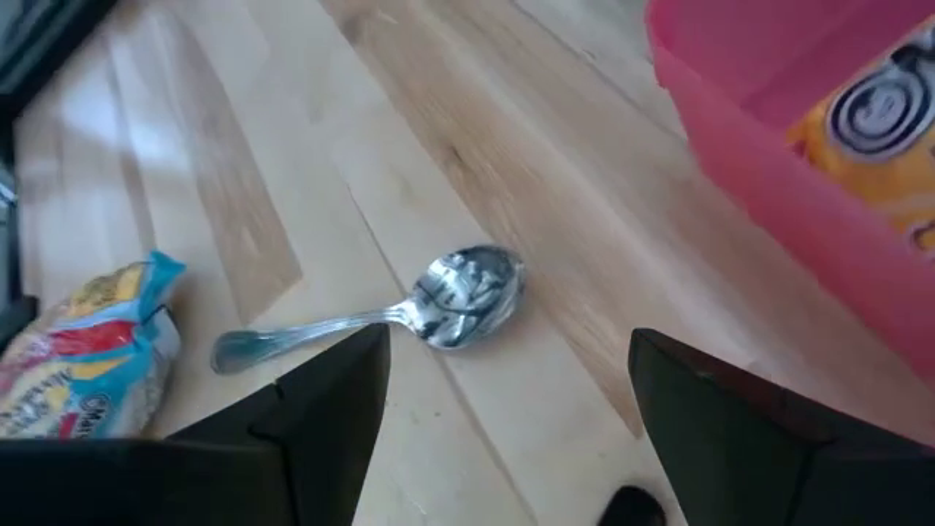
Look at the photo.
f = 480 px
Query: Would the left-right distance between the spoon seen at (465, 294) and the ramen packet seen at (85, 363) start shrinking if the spoon seen at (465, 294) rolled toward the left of the picture? Return JSON.
Result: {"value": "yes"}
Query: Would a rightward sideways sweep of the gripper, in the camera's view, be the direction that could clip the ramen packet seen at (85, 363)? Return JSON.
Result: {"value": "no"}
